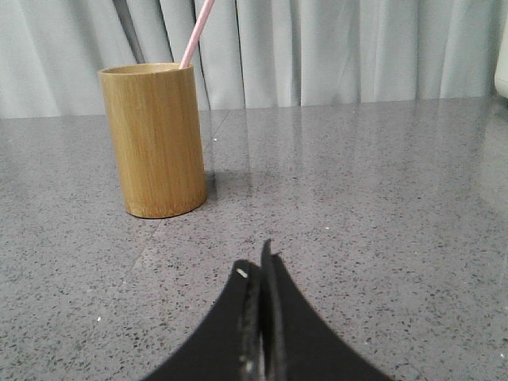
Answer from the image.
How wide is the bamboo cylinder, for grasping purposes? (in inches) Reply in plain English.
The real-world width of the bamboo cylinder is close to 3.0 in.
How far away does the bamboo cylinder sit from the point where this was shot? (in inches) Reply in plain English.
From the viewpoint of this photo, the bamboo cylinder is 13.0 in away.
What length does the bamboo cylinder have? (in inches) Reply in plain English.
The overall length of the bamboo cylinder works out to 5.9 in.
